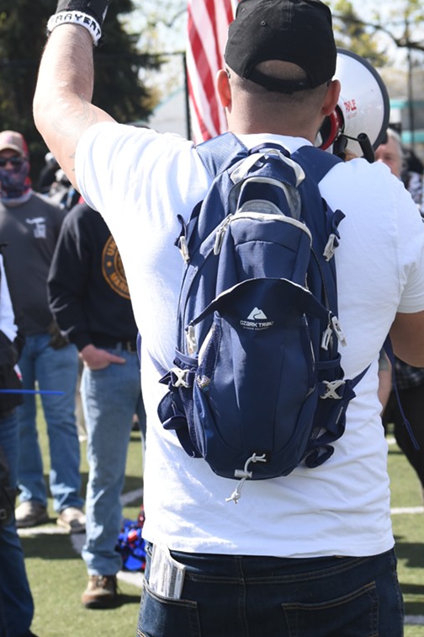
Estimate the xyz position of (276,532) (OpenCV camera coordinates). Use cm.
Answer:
(12, 39, 212)

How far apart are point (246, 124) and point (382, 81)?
130cm

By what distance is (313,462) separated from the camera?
6.96ft

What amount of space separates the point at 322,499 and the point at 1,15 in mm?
25909

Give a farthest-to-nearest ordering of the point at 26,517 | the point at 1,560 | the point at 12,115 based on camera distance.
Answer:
the point at 12,115 > the point at 26,517 > the point at 1,560

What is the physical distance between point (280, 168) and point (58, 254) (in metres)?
4.15

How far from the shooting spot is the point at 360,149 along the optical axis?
3144mm

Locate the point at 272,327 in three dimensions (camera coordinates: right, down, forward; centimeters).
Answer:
(10, 1, 197)

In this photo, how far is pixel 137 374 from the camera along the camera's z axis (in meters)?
5.85

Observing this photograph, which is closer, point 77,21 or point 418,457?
point 77,21

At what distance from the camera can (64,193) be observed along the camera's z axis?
10.0 m

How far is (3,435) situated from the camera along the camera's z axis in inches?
200

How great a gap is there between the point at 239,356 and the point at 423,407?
3.98 m

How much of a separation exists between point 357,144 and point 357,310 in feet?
3.65

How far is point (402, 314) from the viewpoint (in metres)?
2.33

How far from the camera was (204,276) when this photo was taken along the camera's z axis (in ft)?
6.76

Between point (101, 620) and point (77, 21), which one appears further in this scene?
point (101, 620)

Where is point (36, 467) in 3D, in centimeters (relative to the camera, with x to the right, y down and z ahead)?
(-113, 95, 755)

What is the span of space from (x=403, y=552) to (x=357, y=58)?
3.57 m

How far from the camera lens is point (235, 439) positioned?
1978 mm

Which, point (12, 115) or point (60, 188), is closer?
point (60, 188)

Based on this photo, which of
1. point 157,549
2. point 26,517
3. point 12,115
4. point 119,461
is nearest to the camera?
point 157,549

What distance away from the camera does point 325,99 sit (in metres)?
2.29
